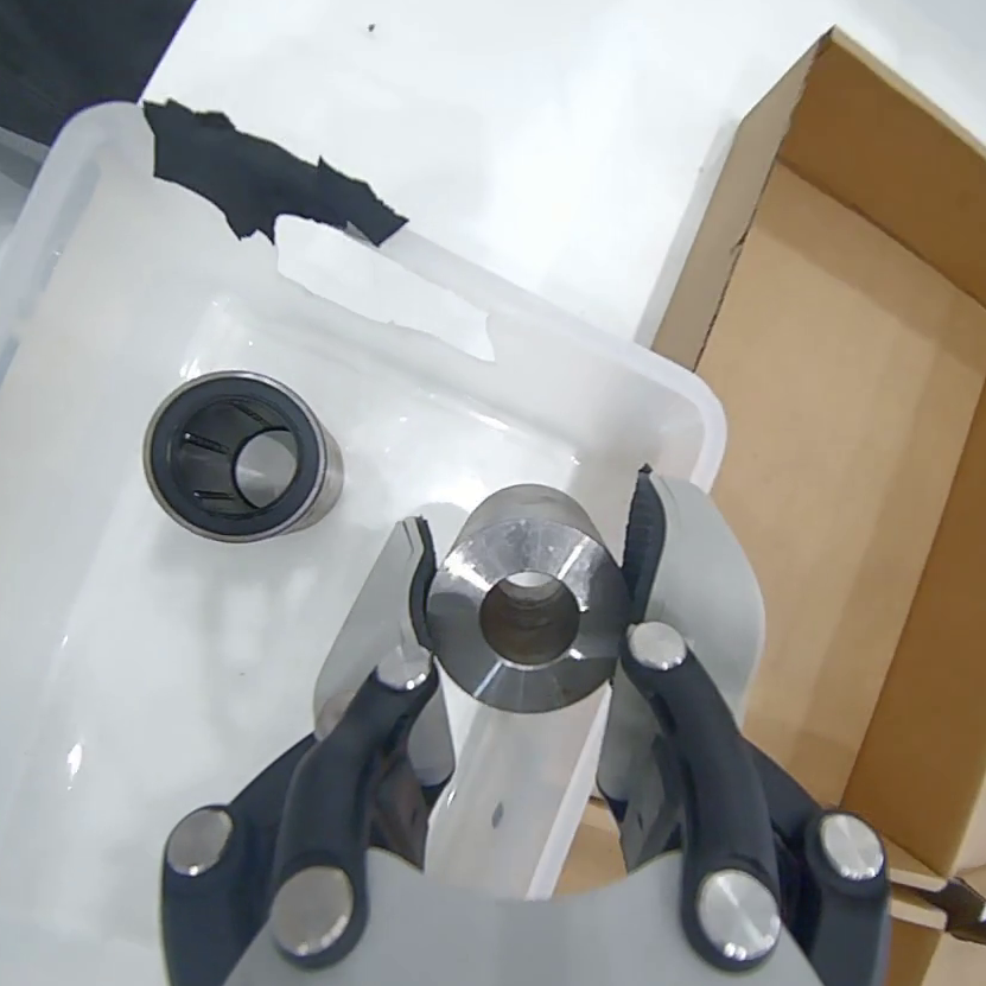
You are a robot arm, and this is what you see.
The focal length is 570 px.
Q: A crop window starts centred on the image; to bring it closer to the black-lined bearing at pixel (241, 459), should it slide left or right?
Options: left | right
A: left
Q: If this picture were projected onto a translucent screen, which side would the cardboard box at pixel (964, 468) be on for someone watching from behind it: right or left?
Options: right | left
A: left
